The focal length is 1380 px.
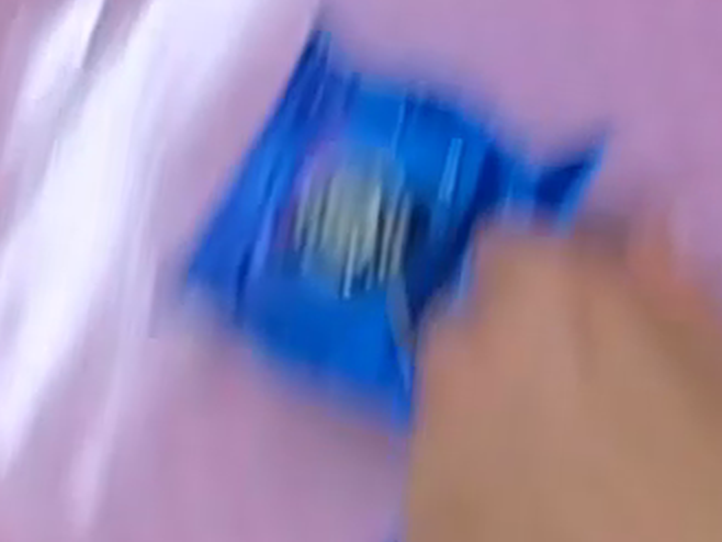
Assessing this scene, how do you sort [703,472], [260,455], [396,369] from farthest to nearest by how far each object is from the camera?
[260,455], [396,369], [703,472]

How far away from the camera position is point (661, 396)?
9.82 inches

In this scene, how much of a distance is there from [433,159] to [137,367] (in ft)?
0.354

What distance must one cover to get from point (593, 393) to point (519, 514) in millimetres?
26

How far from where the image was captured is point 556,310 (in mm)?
265

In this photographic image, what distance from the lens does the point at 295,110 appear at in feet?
1.144

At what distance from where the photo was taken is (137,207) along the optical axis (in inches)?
15.31

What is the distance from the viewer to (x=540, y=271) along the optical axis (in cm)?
27.6

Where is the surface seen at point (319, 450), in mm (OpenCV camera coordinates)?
(-11, 48, 370)

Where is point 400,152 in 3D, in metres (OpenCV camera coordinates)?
(0.010, -0.029, 0.335)

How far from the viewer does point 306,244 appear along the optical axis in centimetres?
33.4

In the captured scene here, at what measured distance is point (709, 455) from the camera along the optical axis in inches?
9.65

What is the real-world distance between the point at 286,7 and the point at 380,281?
96mm

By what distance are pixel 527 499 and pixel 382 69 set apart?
0.140 m

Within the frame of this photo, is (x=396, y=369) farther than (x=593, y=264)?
Yes

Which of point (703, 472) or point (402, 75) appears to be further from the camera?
point (402, 75)

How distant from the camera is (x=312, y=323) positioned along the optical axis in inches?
13.07

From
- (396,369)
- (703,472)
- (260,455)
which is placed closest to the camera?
(703,472)

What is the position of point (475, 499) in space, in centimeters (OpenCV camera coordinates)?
(2.1, 4.1, 25.0)

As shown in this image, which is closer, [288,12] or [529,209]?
[529,209]

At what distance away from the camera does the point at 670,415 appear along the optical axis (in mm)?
248

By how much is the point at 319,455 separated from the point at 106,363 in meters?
0.066

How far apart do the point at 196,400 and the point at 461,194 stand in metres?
0.100
